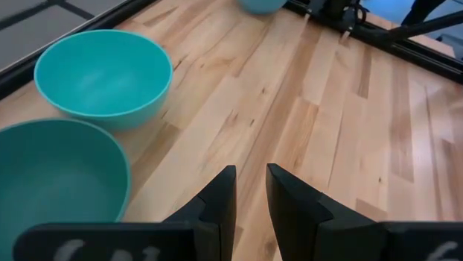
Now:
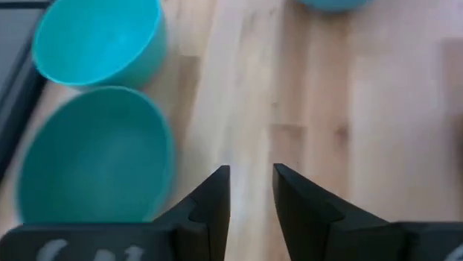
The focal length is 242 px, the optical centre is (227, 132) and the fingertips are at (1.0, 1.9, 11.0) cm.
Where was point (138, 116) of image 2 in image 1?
[101, 160]
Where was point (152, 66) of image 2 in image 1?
[136, 122]
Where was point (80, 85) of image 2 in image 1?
[65, 111]
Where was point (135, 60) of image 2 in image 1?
[131, 112]
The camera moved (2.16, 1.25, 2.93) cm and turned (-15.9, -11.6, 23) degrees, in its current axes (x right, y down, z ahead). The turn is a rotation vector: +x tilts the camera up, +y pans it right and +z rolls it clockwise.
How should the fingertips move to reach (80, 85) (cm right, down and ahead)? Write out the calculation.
Match in image 1: (65, 111)
Lens distortion: small
Corrected for the turn = (65, 111) rotated by (15.9, 11.6, -23) degrees = (116, 100)
Shift in x = 116 − 80 = 36 px
Pixels from centre = 116 − 227 = -111 px
Depth = (focal length × move right − pixels from centre × move ahead) / shift = (242 × 2.16 − (-111) × 2.93) / 36 = (522.72 − (-325.23)) / 36 = 847.95 / 36 = 23.6 cm
Right of the camera ≈ -14.5 cm
Down from the camera ≈ -4.7 cm
Offset = (right, down, depth) − fingertips = (-14.5, -4.7, 23.6) − (1.0, 1.9, 11.0) = (-15.5, -6.6, 12.6) cm
Would closing now pinch that exact spot? no
